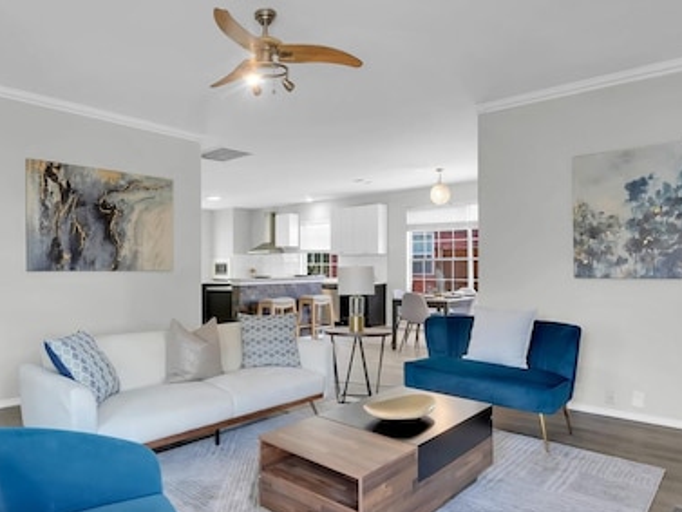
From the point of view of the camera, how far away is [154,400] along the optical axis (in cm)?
295

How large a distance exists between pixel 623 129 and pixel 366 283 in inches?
91.0

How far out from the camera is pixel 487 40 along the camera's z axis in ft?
11.6

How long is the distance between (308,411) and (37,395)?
203 cm

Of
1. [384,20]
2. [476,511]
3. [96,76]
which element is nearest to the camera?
[476,511]

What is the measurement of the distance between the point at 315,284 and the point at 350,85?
511 centimetres

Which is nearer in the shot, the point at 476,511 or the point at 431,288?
the point at 476,511

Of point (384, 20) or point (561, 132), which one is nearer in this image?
point (384, 20)

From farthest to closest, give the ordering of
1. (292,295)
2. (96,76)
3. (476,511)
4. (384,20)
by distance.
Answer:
(292,295)
(96,76)
(384,20)
(476,511)

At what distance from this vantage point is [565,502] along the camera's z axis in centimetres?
269

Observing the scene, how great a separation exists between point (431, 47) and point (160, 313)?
11.7ft

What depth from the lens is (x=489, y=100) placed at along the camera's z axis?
4.74 meters

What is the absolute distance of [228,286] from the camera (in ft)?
25.2

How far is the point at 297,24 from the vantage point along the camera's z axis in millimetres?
3121

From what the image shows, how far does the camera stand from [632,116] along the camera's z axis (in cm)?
421

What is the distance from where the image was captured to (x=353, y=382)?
200 inches

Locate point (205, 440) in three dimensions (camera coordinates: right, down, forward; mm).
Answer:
(-931, 1256, 3375)

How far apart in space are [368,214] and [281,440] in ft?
25.5

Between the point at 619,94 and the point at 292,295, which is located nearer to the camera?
the point at 619,94

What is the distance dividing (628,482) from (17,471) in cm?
303

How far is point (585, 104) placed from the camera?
441 cm

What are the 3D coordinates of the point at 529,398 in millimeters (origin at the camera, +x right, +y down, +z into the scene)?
(1183, 920, 3416)

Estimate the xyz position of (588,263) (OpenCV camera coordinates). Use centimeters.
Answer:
(194, 6, 434)
